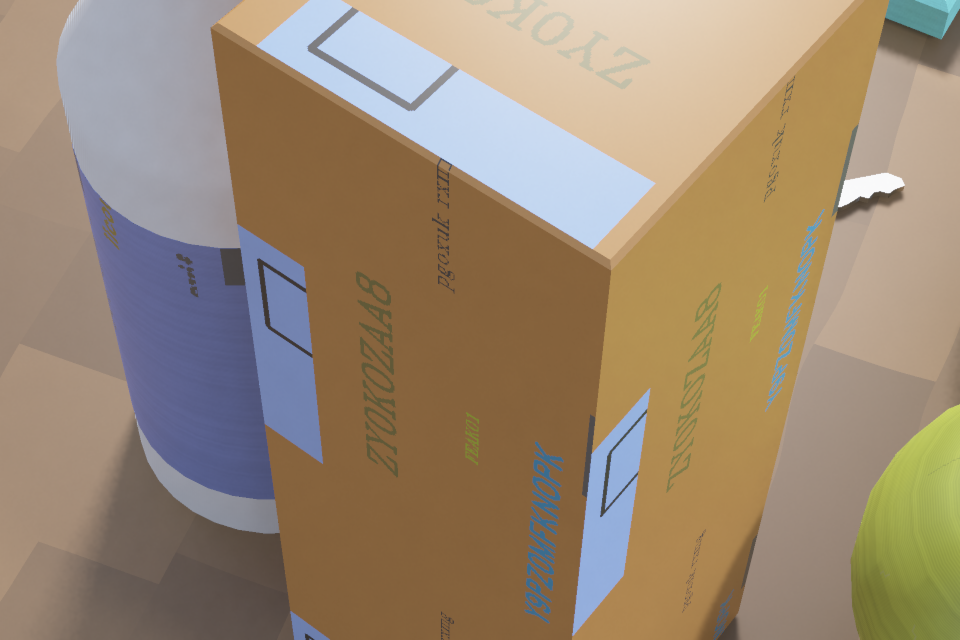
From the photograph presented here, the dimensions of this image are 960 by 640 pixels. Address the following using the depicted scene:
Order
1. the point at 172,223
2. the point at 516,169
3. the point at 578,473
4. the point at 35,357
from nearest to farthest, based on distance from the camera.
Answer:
the point at 516,169, the point at 578,473, the point at 172,223, the point at 35,357

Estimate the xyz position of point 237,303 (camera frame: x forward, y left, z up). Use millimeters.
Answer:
(382, 46, 3)

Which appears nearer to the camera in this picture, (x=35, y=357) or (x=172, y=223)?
(x=172, y=223)

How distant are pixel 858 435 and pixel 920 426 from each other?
1.5 centimetres

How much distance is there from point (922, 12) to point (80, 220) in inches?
9.07

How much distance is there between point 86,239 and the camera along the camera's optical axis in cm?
50.2

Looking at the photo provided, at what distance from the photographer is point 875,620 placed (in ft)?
1.288

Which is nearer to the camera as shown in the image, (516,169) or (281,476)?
(516,169)

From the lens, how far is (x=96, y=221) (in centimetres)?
38.8

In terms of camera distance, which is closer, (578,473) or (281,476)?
(578,473)

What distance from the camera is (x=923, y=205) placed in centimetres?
51.2

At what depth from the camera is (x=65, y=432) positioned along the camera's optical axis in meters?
0.468

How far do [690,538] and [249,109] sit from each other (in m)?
0.129

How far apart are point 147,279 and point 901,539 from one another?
154 millimetres

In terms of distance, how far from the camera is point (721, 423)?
339mm

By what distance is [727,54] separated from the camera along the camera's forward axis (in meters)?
0.272

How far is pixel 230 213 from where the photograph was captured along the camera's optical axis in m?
0.361

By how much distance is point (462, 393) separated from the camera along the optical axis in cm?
29.9

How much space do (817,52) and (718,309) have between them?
45 mm

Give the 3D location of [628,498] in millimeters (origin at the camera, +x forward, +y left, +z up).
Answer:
(315, -23, -28)

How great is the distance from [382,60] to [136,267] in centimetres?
12.8

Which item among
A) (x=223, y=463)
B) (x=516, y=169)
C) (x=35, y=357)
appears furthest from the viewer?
(x=35, y=357)

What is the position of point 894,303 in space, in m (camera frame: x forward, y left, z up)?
(0.493, -0.102, 0.004)
